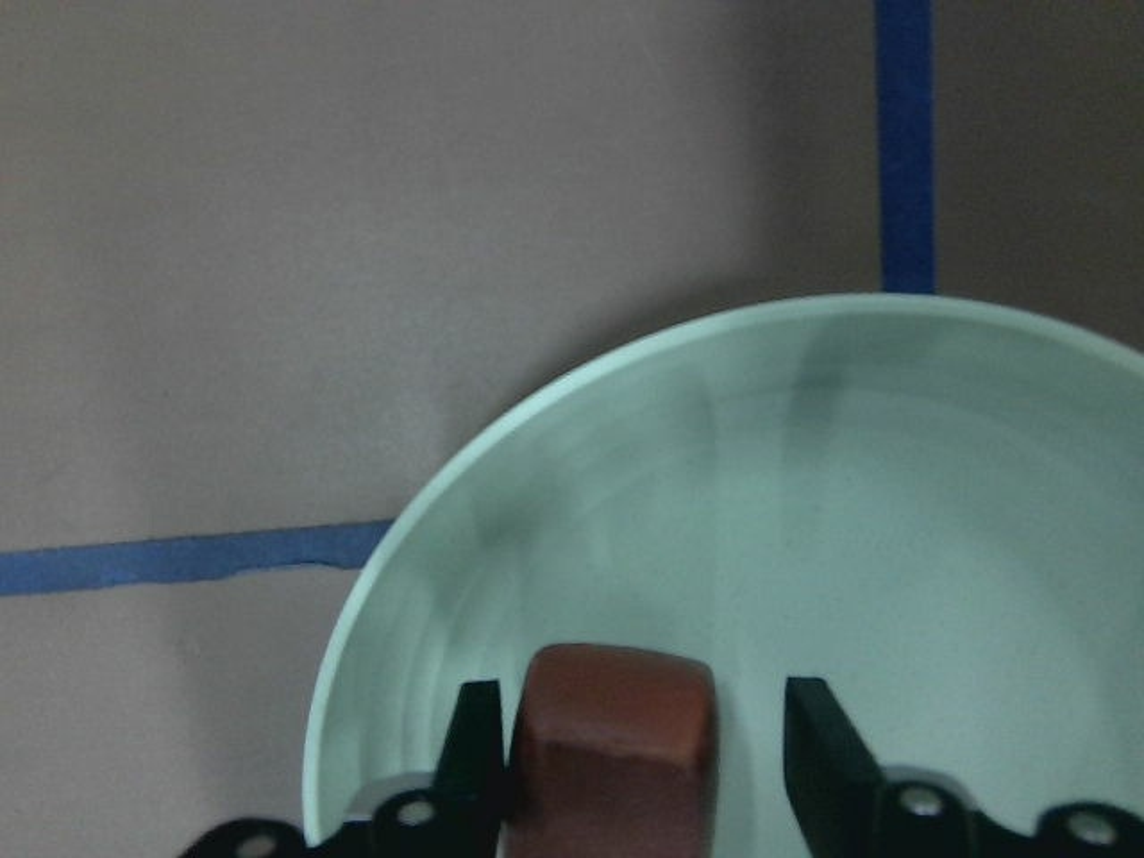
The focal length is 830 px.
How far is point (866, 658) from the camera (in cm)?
16.8
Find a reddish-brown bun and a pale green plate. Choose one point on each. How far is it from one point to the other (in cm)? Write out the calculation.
Reddish-brown bun: at (617, 742), depth ≈ 13.1 cm
Pale green plate: at (892, 467), depth ≈ 15.8 cm
Gap in the image plane ≈ 6.9 cm
Depth gap = 15.8 - 13.1 = 2.7 cm
Total distance = √(gap in the image plane² + depth gap²) = √(6.9² + 2.7²) = 7.4 cm
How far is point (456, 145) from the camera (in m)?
0.155
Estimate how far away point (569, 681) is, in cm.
13.9
